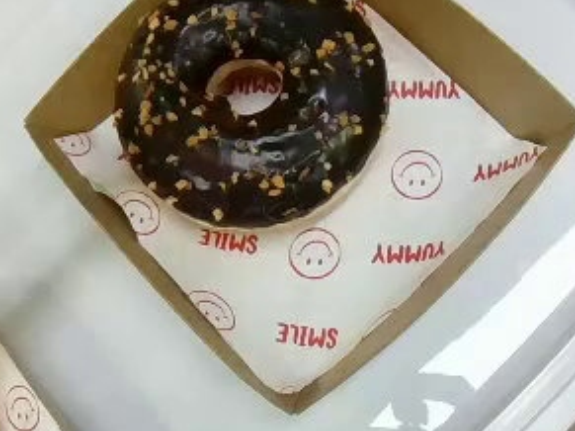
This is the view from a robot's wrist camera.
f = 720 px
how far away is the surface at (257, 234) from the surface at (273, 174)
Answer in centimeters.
About 2.5 cm.
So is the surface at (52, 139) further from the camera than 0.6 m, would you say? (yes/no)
No.
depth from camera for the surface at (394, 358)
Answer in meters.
About 0.236 m.
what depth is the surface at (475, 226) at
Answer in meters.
About 0.245 m.
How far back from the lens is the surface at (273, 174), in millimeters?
About 227 mm.
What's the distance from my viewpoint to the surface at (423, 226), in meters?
About 0.247 m.
